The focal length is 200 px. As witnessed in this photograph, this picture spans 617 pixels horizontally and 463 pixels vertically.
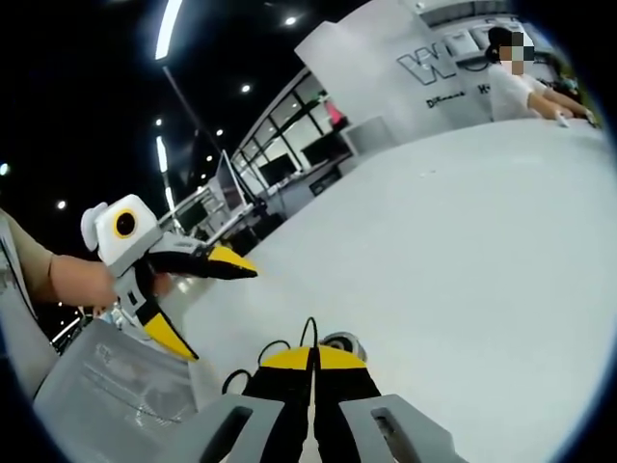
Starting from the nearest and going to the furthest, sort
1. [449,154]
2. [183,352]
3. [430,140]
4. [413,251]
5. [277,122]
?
[183,352]
[413,251]
[449,154]
[430,140]
[277,122]

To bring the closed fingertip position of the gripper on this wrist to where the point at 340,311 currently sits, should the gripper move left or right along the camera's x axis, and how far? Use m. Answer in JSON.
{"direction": "right", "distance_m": 0.027}

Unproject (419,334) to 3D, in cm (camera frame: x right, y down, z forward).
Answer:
(8.5, 6.9, 13.3)

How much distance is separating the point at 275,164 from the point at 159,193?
2.861 metres

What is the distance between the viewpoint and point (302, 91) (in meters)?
2.697

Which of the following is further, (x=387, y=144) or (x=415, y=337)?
(x=387, y=144)

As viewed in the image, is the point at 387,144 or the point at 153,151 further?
the point at 153,151

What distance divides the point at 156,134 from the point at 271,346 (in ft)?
10.768

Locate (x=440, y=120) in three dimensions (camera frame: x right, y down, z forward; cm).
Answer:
(135.4, -131.6, 152.9)

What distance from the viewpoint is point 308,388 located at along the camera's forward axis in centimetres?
6.5

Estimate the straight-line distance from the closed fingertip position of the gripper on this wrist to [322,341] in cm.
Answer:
3.4

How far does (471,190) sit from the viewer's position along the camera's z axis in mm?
243

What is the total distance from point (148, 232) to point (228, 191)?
0.731 meters

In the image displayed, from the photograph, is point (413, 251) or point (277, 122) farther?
point (277, 122)

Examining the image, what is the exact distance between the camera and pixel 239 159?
4400mm

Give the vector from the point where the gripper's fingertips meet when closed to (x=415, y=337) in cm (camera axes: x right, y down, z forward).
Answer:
(7.7, 1.0, 0.7)

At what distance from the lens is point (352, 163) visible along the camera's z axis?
201.2cm

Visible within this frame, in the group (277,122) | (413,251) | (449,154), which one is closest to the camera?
(413,251)

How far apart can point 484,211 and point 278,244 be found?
456 mm

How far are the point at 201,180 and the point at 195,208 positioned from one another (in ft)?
5.342

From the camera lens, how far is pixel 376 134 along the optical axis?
148.5cm

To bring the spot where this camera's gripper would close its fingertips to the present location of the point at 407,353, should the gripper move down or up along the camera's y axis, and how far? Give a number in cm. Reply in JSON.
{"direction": "down", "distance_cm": 1.9}

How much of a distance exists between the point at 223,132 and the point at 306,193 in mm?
2711

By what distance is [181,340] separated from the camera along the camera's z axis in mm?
125

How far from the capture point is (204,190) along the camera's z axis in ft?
14.074

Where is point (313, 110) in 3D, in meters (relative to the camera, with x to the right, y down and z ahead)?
(0.043, -2.244, 2.871)

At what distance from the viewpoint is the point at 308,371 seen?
7.5cm
